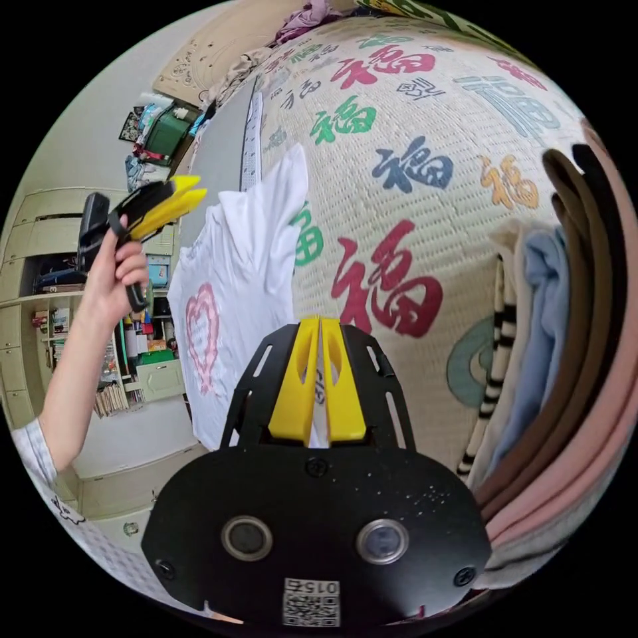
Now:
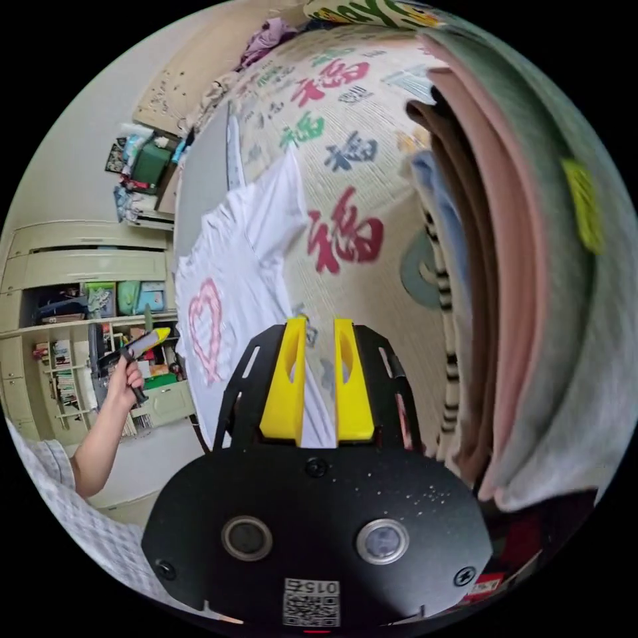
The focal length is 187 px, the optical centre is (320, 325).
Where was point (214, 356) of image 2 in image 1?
[209, 368]
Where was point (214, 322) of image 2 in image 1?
[211, 334]
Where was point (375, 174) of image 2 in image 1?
[445, 210]
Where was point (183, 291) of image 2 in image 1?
[181, 284]
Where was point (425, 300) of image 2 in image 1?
[465, 397]
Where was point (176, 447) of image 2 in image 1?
[168, 423]
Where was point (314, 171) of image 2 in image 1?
[356, 180]
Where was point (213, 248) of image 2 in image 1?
[216, 249]
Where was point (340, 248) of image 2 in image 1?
[377, 305]
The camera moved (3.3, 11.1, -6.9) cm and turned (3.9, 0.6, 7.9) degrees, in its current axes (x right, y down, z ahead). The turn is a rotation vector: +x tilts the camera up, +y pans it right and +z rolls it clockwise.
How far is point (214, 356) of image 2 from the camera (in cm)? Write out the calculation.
Match in image 1: (209, 368)
Lens distortion: too large to triangulate
Depth ≈ 55.6 cm
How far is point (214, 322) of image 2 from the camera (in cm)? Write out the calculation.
Match in image 1: (211, 334)
Lens distortion: too large to triangulate
Depth ≈ 53.4 cm
